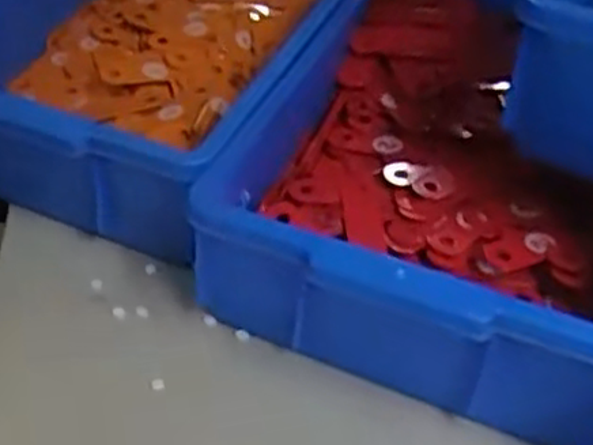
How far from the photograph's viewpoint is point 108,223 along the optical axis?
0.567 meters

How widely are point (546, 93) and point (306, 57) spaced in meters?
0.172

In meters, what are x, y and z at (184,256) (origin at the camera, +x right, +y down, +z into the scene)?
(-0.073, 0.022, 0.569)

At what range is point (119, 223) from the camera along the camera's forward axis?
1.849ft

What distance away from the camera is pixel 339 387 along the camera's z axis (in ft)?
1.716

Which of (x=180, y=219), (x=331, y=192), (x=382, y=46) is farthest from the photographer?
(x=382, y=46)

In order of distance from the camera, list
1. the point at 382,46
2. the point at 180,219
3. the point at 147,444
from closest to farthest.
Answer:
the point at 147,444, the point at 180,219, the point at 382,46

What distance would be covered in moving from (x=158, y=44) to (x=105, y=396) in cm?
31.1

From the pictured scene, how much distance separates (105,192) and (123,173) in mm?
31

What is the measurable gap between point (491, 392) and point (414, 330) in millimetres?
56

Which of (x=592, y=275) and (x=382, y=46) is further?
(x=382, y=46)

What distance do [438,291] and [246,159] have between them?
0.143 meters

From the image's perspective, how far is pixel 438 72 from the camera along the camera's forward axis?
2.109ft

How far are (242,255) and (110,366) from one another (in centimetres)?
11.1

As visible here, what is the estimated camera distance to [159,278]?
56.2 cm

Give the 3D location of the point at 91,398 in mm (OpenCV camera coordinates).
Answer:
(-114, 98, 484)

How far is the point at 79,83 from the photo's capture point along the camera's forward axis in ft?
2.181

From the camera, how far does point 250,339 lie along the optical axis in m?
0.535

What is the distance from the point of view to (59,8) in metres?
0.748

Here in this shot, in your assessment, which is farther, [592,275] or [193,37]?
[193,37]

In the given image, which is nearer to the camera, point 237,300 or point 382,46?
point 237,300

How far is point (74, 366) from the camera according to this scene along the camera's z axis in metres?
0.495

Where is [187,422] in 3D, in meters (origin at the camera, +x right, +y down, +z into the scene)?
(-0.062, 0.112, 0.495)
